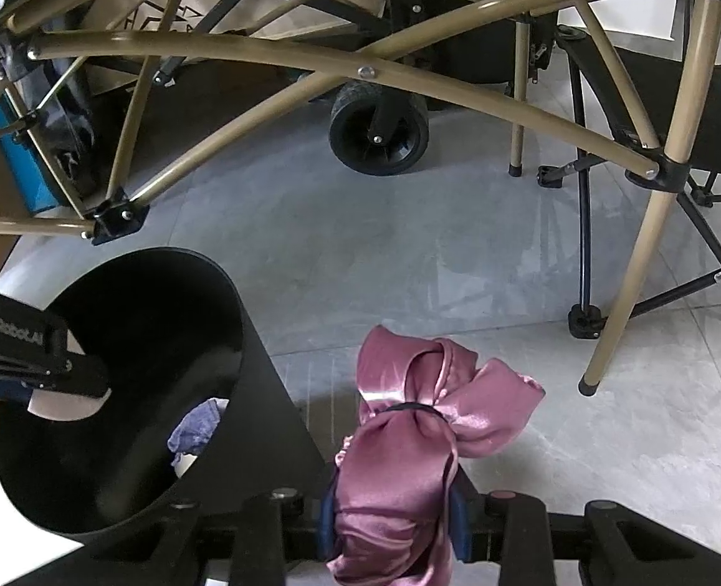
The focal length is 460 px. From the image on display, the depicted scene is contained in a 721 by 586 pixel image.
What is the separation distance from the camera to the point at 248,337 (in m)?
0.260

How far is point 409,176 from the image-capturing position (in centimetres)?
79.9

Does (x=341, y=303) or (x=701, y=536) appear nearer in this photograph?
(x=701, y=536)

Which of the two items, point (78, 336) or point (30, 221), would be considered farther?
point (78, 336)

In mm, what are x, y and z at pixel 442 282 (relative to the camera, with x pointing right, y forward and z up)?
(111, 630, 16)

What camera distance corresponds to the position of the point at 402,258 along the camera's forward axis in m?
0.669

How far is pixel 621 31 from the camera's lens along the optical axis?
110.1 cm

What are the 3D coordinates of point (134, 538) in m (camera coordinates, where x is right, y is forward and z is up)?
(-0.043, 0.070, -0.043)

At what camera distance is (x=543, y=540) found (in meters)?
0.068

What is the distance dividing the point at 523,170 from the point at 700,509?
2.018 ft

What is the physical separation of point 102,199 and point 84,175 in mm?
177

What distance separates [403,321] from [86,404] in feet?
1.478

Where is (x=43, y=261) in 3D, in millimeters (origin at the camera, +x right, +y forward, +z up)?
(-704, 858, 98)

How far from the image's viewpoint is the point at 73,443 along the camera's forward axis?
1.103 feet

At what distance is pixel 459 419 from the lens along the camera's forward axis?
0.140m

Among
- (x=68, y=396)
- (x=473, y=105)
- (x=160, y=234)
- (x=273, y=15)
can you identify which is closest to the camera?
(x=68, y=396)

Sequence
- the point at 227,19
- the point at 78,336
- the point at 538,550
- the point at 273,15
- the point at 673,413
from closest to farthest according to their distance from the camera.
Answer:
the point at 538,550 → the point at 78,336 → the point at 673,413 → the point at 273,15 → the point at 227,19

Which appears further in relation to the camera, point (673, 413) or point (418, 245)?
point (418, 245)

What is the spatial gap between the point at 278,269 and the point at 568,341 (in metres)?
0.423

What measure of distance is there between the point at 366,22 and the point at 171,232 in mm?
497

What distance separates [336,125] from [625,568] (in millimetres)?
756

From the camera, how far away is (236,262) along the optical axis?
2.362 feet

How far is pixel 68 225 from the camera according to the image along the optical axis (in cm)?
30.3
